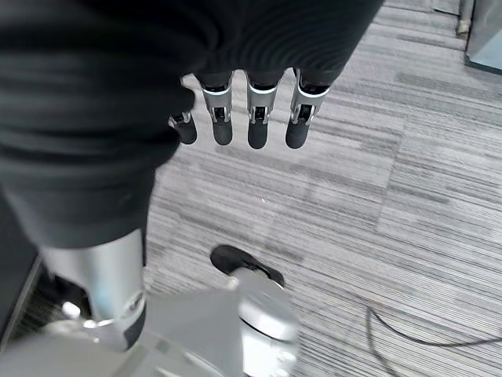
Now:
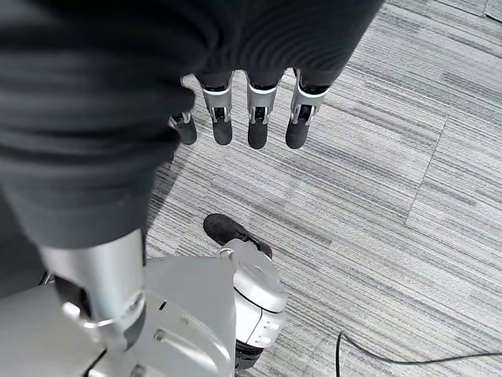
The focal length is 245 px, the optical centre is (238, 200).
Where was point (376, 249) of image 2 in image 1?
[349, 260]
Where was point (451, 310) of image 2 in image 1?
[436, 317]
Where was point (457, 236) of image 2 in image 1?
[432, 237]
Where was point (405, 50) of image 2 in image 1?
[355, 58]
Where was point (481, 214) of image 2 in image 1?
[455, 210]
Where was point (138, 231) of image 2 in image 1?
on the gripper
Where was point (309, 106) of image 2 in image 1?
on the gripper
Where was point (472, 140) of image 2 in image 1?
[435, 137]
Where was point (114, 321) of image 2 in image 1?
on the gripper
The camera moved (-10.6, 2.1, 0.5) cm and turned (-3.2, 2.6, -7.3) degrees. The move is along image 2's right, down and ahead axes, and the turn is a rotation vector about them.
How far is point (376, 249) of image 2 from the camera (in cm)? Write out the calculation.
Same point in image 1: (349, 260)
Lens distortion: small
With the camera's turn undone = (349, 260) rotated by (3.2, -2.6, 7.3) degrees = (327, 257)
Disparity in x = 327 - 376 = -49 px
Pixels from centre = 327 - 238 = 89 px
Depth = (focal length * move right - pixels from centre * move ahead) / disparity = (245 * (-10.6) - 89 * 0.5) / (-49) = (-2597 - 44.5) / (-49) = -2641.5 / (-49) = 53.9 cm
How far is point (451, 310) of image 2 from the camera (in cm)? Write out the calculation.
Same point in image 1: (436, 317)
Lens distortion: small
With the camera's turn undone = (436, 317) rotated by (3.2, -2.6, 7.3) degrees = (399, 319)
Disparity in x = 399 - 451 = -52 px
Pixels from centre = 399 - 238 = 161 px
Depth = (focal length * move right - pixels from centre * move ahead) / disparity = (245 * (-10.6) - 161 * 0.5) / (-52) = (-2597 - 80.5) / (-52) = -2677.5 / (-52) = 51.5 cm
